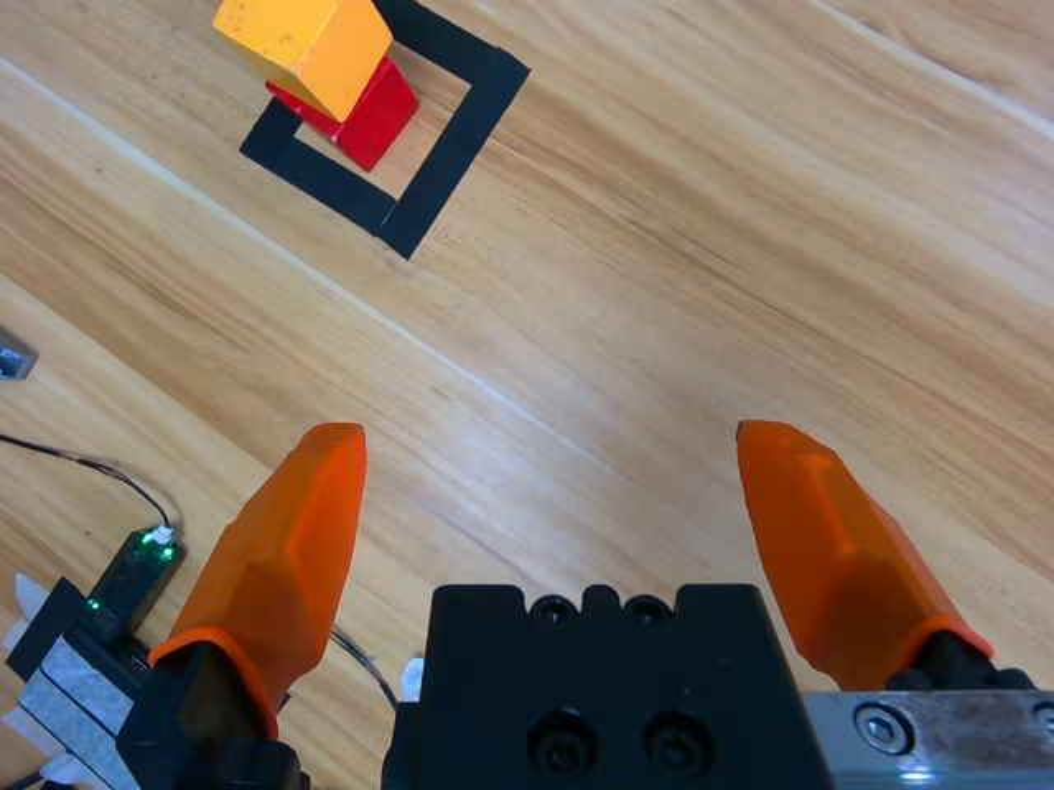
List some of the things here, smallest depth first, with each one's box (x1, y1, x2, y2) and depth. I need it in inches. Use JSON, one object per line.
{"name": "gray metal part", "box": [804, 691, 1054, 790], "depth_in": 2.9}
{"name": "orange block", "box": [214, 0, 392, 120], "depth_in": 8.9}
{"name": "red block", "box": [267, 56, 420, 171], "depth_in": 10.7}
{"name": "black tape square", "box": [240, 0, 530, 258], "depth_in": 11.5}
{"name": "black electronic device", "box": [81, 528, 184, 645], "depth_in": 11.9}
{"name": "gray metal part", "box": [0, 328, 38, 380], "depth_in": 12.4}

